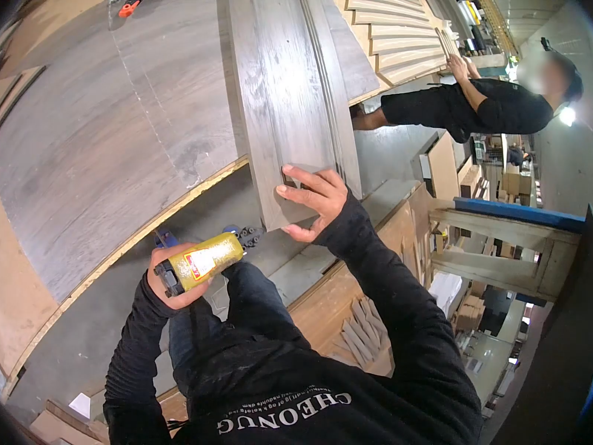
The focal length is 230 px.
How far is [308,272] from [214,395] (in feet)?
3.146

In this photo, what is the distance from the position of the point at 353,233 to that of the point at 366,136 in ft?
4.931

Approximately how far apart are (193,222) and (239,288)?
0.492 m

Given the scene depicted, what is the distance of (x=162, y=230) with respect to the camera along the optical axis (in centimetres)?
93.1

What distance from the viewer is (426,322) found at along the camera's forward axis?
0.278 metres

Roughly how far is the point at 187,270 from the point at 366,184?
1695 millimetres

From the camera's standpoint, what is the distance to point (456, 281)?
2751mm

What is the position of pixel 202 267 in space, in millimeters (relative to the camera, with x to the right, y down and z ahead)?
(-98, 47, 222)

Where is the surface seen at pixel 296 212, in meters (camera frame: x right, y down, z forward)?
(0.000, -0.014, 0.330)

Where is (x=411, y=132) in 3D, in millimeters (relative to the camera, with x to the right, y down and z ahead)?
(1151, -890, 1935)

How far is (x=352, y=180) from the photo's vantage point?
1.277 feet

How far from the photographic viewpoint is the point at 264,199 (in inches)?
11.98

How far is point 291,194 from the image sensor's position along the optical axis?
308 millimetres

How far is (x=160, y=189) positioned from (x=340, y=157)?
28.3 centimetres

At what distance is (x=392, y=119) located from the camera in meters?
0.992

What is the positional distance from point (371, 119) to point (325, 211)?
99.9cm

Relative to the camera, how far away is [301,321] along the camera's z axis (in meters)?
1.060

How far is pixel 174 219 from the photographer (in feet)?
3.157
